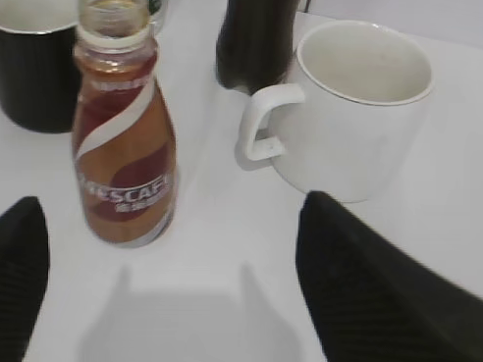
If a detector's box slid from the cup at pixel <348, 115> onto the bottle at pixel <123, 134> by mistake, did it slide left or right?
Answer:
Left.
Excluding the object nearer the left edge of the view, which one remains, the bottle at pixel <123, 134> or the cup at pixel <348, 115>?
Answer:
The cup.
